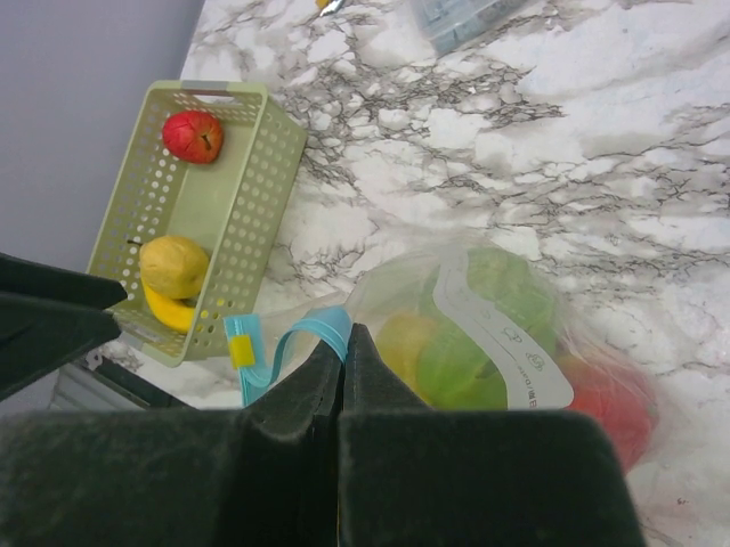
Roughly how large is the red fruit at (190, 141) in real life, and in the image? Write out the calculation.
True span: about 6.0 cm
Edge pixels: (184, 160), (200, 112)
Span in the image = sqrt((200 - 184)^2 + (160 - 112)^2) = 51 px
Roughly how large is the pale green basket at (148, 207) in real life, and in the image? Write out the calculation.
True span: about 29.4 cm
Edge pixels: (148, 354), (238, 83)
Span in the image = sqrt((238 - 148)^2 + (354 - 83)^2) = 286 px
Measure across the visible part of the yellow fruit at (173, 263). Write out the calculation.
True span: about 7.0 cm
Edge pixels: (173, 236), (173, 298)
Span in the image = 298 - 236 = 62 px
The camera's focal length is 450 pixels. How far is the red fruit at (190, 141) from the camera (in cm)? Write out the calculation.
Depth = focal length * true span / span in the image = 450 * 6.0 / 51 = 52.9 cm
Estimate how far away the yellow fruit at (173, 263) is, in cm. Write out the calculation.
Depth = focal length * true span / span in the image = 450 * 7.0 / 62 = 50.8 cm
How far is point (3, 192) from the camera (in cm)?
55.8
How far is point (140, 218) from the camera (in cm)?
57.1
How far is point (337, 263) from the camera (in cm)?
46.3
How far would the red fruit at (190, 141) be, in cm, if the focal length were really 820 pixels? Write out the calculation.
Depth = focal length * true span / span in the image = 820 * 6.0 / 51 = 96.5 cm
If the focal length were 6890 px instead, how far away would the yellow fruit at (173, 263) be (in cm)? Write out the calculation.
Depth = focal length * true span / span in the image = 6890 * 7.0 / 62 = 777.9 cm
